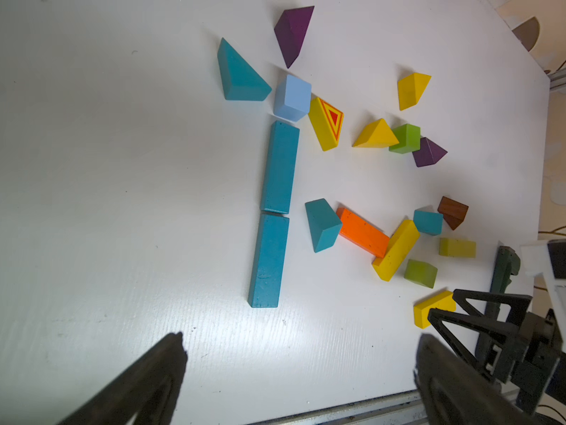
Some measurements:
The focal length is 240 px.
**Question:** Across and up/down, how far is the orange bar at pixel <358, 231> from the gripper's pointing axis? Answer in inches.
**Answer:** Right: 2.9 inches, then down: 2.7 inches

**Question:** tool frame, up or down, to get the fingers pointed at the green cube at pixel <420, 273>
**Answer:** Down

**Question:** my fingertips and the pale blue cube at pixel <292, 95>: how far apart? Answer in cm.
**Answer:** Roughly 21.7 centimetres

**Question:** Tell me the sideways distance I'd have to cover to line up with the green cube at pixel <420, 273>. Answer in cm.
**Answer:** Right: 17.6 centimetres

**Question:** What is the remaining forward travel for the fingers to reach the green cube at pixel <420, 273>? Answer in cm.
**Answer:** Roughly 21.0 centimetres

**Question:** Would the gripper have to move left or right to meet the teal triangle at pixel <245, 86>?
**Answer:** Left

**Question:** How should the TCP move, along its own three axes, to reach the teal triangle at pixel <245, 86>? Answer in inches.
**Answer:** Left: 2.0 inches, then up: 3.4 inches, then forward: 7.2 inches

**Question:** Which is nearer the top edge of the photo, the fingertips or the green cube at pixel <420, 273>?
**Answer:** The green cube at pixel <420, 273>

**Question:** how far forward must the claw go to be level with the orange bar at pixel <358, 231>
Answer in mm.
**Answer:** Roughly 198 millimetres

